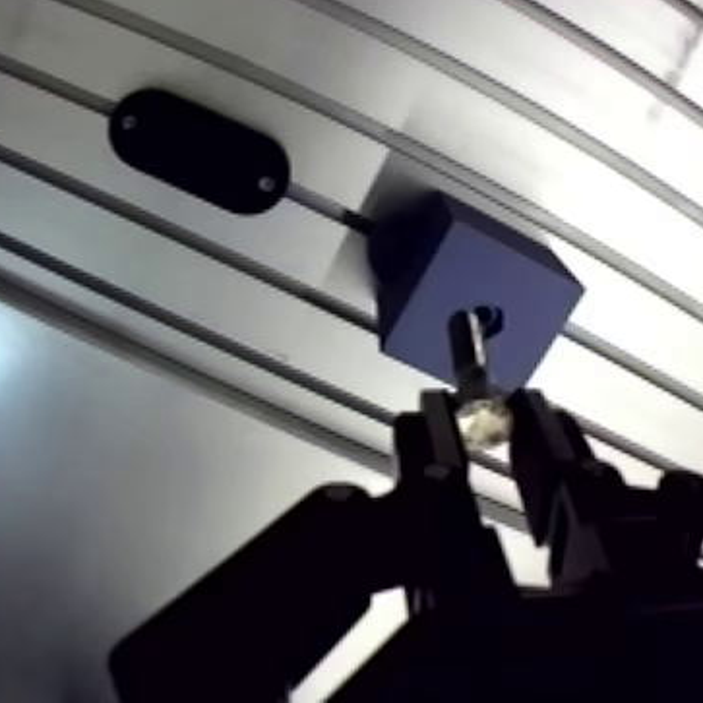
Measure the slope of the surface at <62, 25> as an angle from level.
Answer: 0 degrees
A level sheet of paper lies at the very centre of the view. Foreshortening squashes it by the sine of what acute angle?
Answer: 68 degrees
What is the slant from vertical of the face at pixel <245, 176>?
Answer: 83 degrees
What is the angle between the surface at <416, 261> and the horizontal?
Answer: 85 degrees
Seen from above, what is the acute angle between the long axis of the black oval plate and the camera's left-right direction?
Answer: 26 degrees
